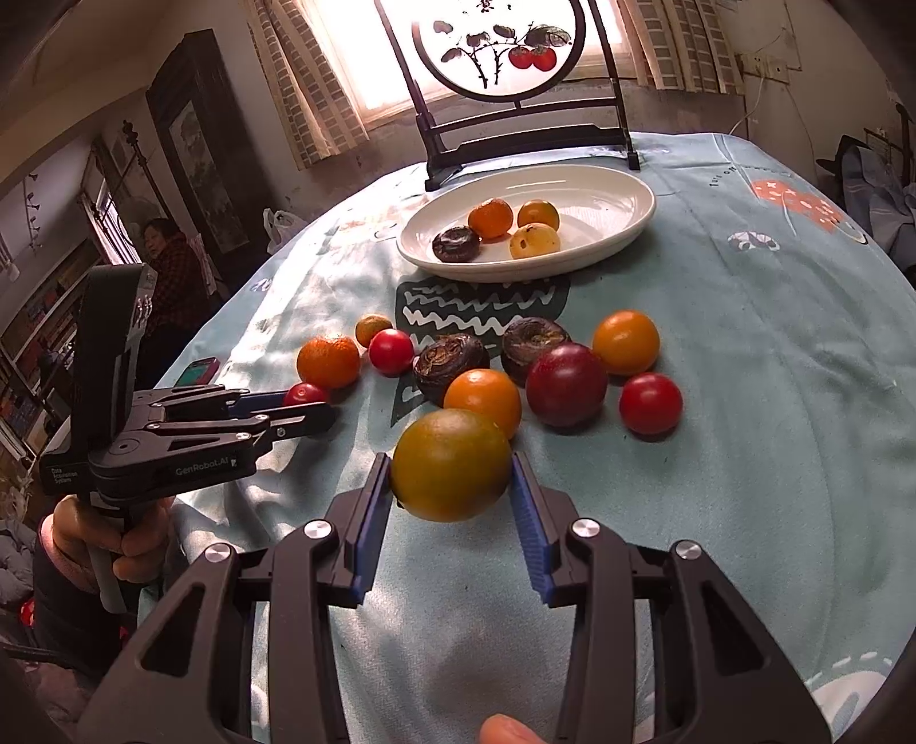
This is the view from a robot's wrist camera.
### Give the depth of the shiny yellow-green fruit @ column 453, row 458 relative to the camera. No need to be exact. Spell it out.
Ten centimetres

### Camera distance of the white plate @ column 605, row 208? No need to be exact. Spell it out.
Thirty-one centimetres

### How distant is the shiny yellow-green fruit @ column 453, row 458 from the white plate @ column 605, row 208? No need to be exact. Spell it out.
Thirty-three centimetres

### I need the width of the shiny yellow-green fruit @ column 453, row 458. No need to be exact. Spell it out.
Four centimetres

